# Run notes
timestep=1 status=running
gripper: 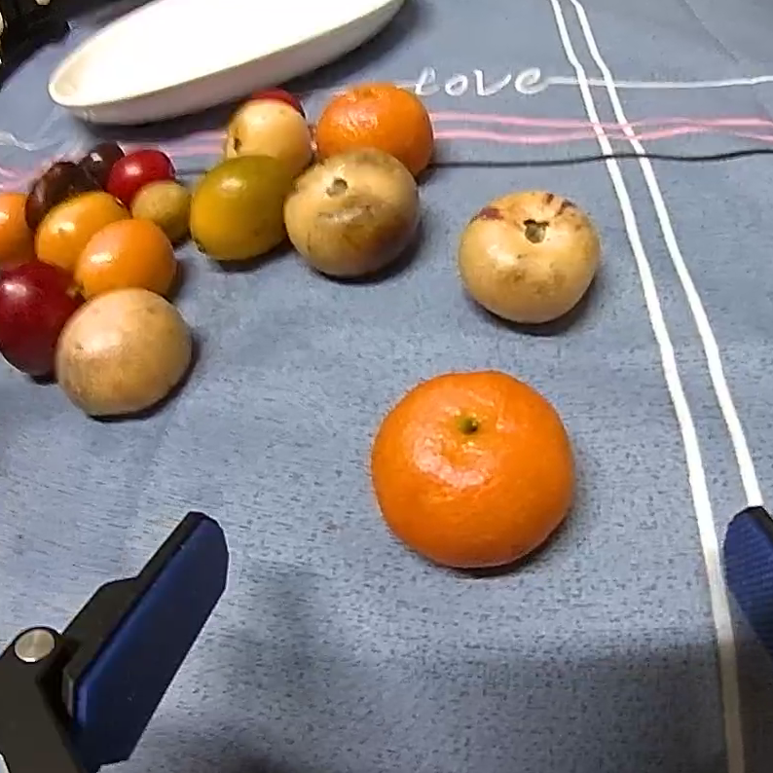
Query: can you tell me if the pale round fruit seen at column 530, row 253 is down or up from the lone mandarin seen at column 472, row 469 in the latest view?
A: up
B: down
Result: A
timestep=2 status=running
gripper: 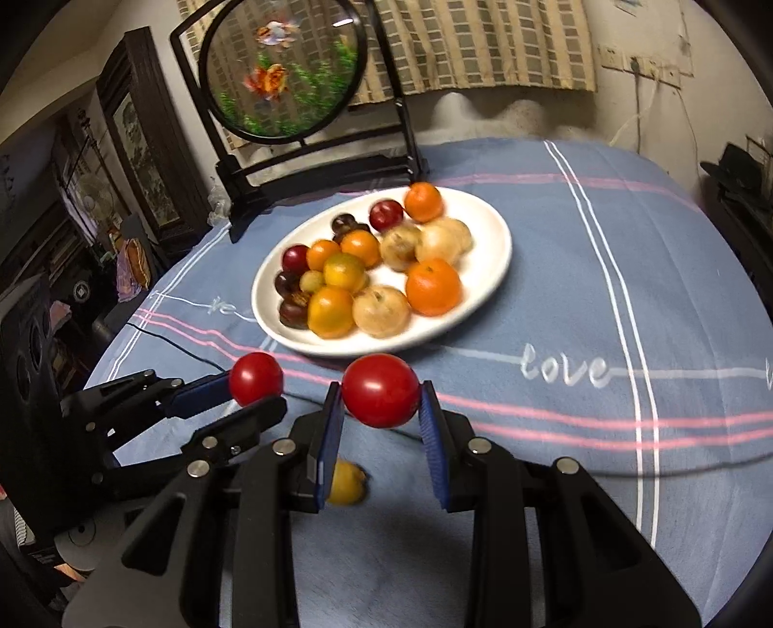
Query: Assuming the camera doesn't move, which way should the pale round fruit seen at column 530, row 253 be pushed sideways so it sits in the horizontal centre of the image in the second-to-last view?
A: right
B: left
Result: B
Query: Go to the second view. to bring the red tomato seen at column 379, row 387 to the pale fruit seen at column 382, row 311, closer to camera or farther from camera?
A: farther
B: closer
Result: A
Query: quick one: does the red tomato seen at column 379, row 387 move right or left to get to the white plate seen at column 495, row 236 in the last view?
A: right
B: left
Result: A
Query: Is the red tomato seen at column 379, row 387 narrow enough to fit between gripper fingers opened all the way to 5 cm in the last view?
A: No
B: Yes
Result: B
